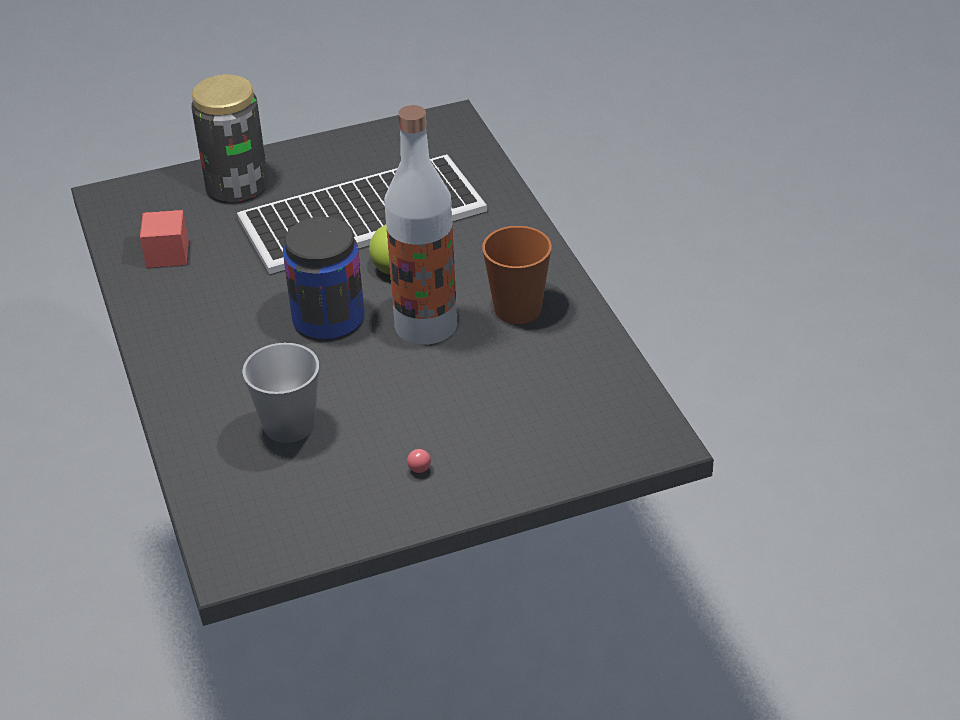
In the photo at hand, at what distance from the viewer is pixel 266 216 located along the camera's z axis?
208.7 cm

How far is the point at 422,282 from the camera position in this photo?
72.85 inches

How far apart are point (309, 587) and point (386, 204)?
0.44m

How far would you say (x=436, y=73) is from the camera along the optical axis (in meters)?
3.87

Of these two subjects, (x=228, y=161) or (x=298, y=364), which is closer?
(x=298, y=364)

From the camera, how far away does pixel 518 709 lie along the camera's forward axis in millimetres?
2474

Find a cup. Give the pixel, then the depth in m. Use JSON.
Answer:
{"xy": [280, 375], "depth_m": 1.809}

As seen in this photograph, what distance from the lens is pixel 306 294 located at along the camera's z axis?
1877mm

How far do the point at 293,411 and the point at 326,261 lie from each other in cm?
19.5

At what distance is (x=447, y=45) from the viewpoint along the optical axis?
3970mm

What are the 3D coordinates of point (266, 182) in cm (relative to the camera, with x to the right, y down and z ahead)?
(-28.7, -23.9, 215.4)

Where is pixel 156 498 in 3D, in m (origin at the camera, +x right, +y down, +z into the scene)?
(-0.572, 0.245, 2.834)

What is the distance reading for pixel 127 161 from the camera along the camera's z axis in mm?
3628

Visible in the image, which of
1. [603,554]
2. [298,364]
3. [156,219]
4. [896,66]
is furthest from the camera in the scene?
[896,66]

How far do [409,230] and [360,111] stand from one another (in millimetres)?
2012

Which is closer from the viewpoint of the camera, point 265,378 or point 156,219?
point 265,378

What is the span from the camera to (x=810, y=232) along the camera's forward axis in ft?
11.02

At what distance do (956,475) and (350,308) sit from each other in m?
1.38
